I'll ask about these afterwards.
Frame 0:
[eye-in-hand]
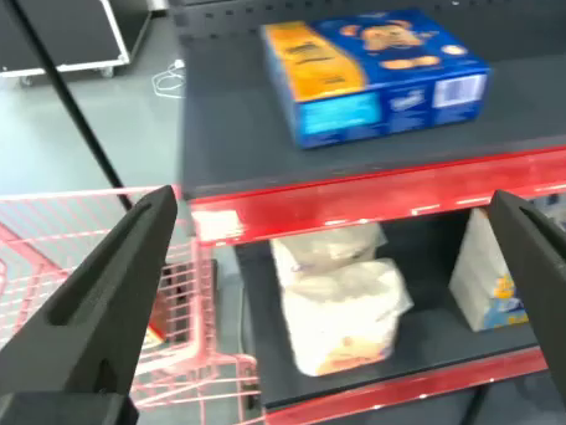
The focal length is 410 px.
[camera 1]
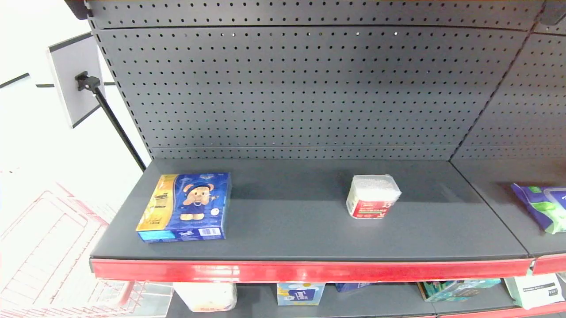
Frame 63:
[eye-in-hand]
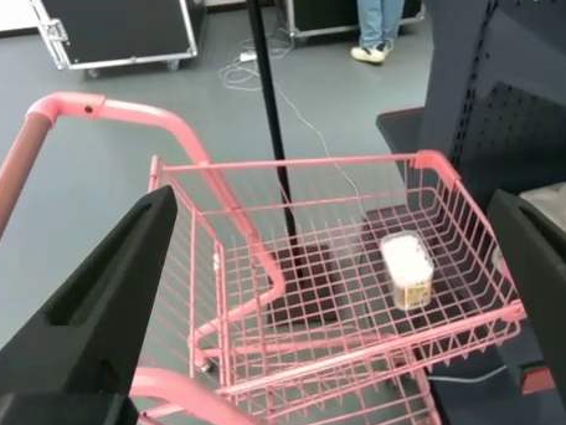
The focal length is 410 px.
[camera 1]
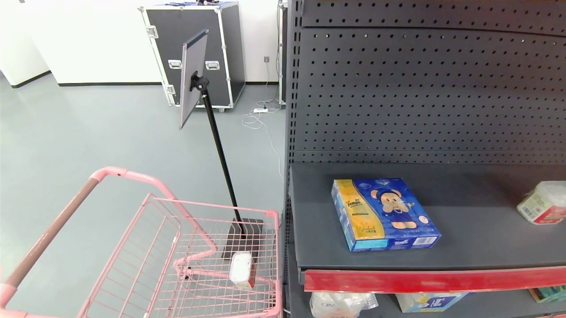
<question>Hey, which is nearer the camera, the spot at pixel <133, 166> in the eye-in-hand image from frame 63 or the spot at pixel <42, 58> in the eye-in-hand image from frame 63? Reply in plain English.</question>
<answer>The spot at pixel <133, 166> in the eye-in-hand image from frame 63 sits closer.</answer>
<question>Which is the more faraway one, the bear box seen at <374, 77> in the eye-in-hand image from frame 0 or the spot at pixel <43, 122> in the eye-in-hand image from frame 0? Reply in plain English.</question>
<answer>The farther one is the spot at pixel <43, 122> in the eye-in-hand image from frame 0.</answer>
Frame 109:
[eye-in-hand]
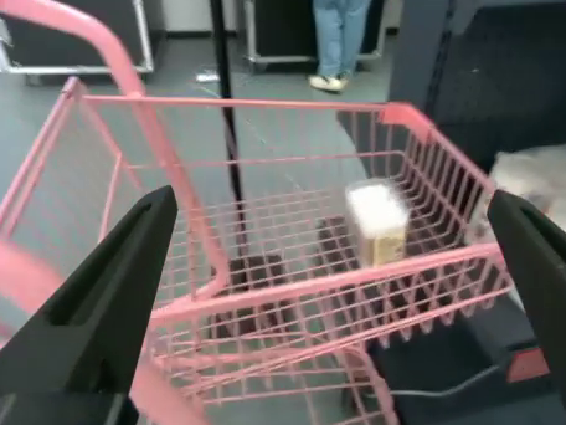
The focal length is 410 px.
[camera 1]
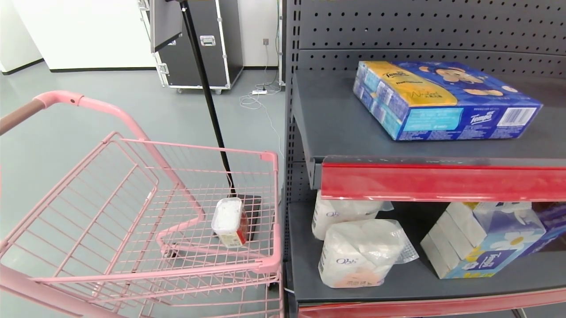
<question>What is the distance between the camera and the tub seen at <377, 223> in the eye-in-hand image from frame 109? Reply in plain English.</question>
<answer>It's 45.2 cm away.</answer>
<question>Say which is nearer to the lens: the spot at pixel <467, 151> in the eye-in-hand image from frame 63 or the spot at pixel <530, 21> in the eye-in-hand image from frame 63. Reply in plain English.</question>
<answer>The spot at pixel <530, 21> in the eye-in-hand image from frame 63, I think.</answer>
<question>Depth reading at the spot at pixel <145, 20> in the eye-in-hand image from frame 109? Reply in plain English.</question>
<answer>It's 225.9 cm away.</answer>
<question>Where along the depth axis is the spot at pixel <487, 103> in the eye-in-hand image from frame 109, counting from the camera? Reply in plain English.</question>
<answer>Depth: 61.7 cm.</answer>
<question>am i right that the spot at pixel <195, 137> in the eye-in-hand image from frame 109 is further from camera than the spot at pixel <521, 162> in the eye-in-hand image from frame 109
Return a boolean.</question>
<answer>True</answer>
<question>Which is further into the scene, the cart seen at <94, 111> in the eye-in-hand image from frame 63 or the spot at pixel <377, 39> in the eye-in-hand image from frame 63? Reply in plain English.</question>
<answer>The spot at pixel <377, 39> in the eye-in-hand image from frame 63, by depth.</answer>
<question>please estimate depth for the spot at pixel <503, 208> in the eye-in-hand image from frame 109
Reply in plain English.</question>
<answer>The spot at pixel <503, 208> in the eye-in-hand image from frame 109 sits about 11.4 cm away.</answer>
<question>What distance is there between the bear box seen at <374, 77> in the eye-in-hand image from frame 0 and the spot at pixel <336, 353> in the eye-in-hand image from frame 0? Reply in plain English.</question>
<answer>Close to 40.1 cm.</answer>
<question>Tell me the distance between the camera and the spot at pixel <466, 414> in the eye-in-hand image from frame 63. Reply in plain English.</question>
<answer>Estimated at 87.7 cm.</answer>
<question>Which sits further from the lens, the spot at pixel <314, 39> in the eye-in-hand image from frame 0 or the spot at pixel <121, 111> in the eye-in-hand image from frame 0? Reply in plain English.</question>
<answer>Looks like the spot at pixel <121, 111> in the eye-in-hand image from frame 0.</answer>
